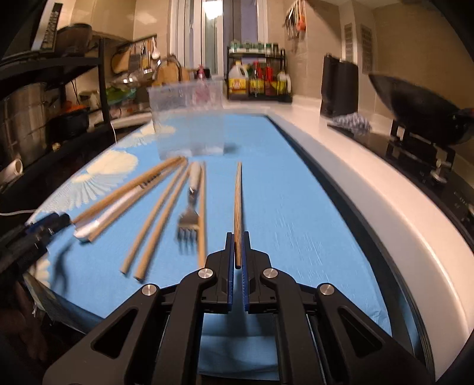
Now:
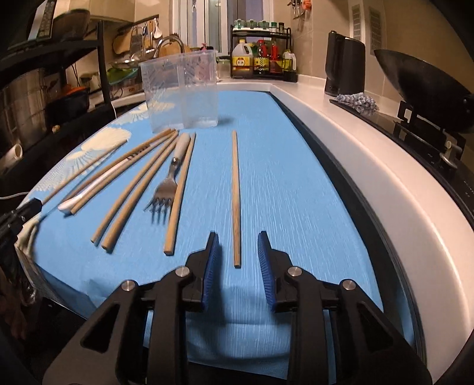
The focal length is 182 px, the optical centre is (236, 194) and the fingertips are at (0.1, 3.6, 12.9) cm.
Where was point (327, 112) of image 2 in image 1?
[323, 136]
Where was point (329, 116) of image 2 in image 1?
[326, 141]
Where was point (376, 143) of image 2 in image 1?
[370, 166]
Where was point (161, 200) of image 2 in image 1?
[186, 231]
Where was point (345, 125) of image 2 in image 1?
[341, 149]
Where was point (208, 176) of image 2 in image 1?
[225, 207]
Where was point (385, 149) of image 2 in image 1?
[378, 171]
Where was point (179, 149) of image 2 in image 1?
[193, 179]
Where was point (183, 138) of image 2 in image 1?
[195, 168]
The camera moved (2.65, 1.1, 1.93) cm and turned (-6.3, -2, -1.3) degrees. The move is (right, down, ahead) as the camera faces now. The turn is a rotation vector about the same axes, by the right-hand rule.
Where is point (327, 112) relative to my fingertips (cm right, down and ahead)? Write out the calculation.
In image 1: (323, 136)
Lens distortion: too large to triangulate
Depth ≈ 25.5 cm
Right of the camera ≈ 15.1 cm
Down from the camera ≈ -13.7 cm
Offset = (right, down, depth) − fingertips = (15.1, -13.7, 25.5) − (0.1, 3.6, 12.9) = (15.0, -17.3, 12.6) cm
Is that point where the fingertips would close? no
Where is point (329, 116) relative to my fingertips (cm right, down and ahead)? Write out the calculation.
In image 1: (326, 141)
Lens distortion: too large to triangulate
Depth ≈ 22.9 cm
Right of the camera ≈ 13.9 cm
Down from the camera ≈ -11.6 cm
Offset = (right, down, depth) − fingertips = (13.9, -11.6, 22.9) − (0.1, 3.6, 12.9) = (13.8, -15.2, 10.0) cm
Is that point where the fingertips would close? no
